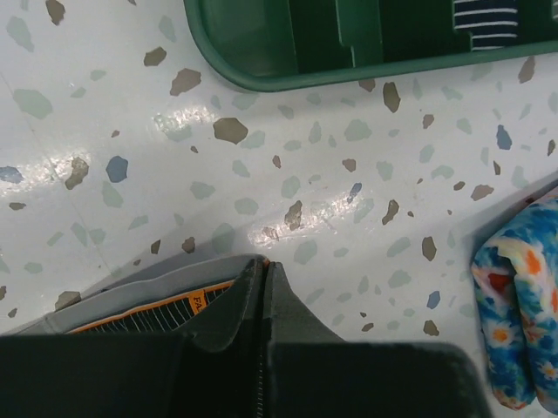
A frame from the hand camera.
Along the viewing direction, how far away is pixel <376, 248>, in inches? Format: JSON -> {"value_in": 10.0}
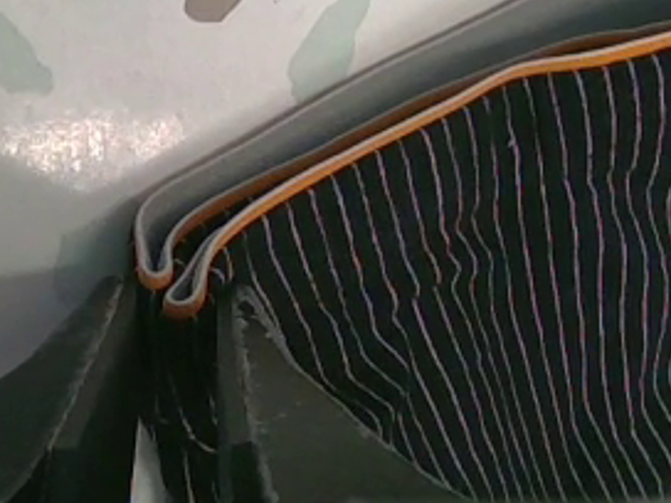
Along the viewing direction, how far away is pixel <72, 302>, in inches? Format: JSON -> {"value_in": 5.8}
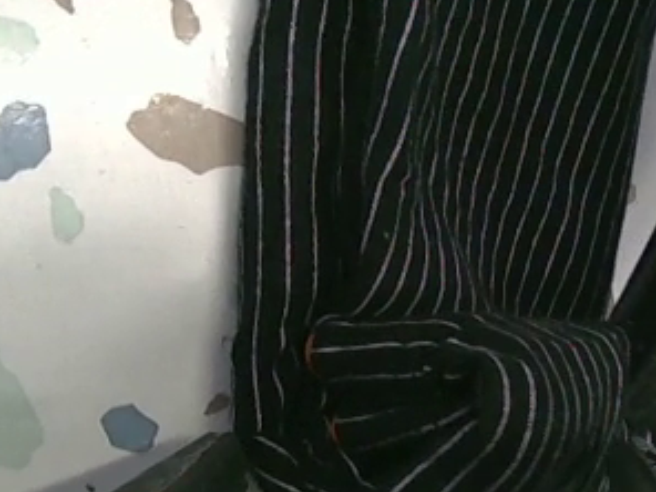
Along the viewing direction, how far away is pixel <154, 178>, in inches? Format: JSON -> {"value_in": 6.1}
